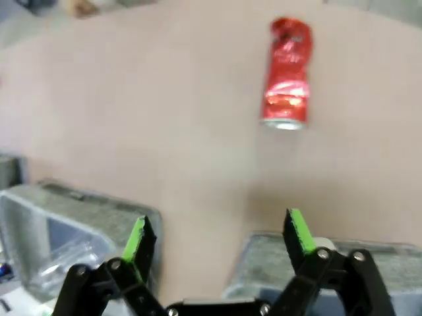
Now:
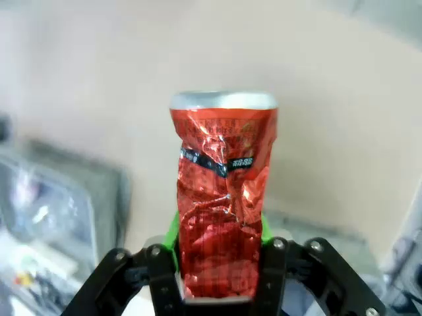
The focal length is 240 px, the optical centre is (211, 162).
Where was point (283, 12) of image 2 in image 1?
[312, 19]
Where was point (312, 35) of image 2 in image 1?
[344, 38]
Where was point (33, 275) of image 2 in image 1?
out of view
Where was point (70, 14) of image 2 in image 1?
[87, 43]
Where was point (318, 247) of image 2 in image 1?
on the gripper
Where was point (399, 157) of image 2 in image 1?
out of view
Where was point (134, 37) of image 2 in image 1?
[159, 60]
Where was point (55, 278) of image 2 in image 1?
out of view
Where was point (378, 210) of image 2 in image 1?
out of view
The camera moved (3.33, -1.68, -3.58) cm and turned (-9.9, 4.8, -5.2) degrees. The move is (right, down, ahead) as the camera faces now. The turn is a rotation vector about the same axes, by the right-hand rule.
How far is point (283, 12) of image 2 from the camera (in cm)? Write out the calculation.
Same point in image 1: (312, 19)
Lens distortion: too large to triangulate
Depth: about 26.7 cm
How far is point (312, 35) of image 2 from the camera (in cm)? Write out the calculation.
Same point in image 1: (344, 38)
Lens distortion: too large to triangulate
Depth: about 26.6 cm
